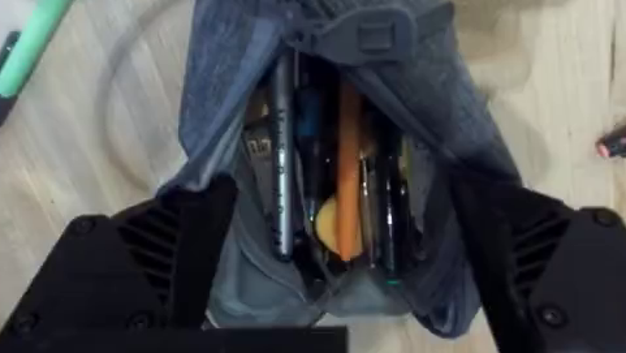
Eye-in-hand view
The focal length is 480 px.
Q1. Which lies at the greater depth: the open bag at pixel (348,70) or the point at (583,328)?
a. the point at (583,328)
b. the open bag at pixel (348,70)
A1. b.

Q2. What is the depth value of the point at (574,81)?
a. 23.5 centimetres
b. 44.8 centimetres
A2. a.

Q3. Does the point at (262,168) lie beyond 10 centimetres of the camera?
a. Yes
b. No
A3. a.

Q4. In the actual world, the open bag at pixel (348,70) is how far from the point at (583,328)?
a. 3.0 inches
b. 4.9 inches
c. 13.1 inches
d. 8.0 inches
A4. b.

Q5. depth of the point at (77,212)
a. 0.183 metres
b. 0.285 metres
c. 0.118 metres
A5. b.

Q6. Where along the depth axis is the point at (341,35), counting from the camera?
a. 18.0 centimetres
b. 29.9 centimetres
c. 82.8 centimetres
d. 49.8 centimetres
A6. a.

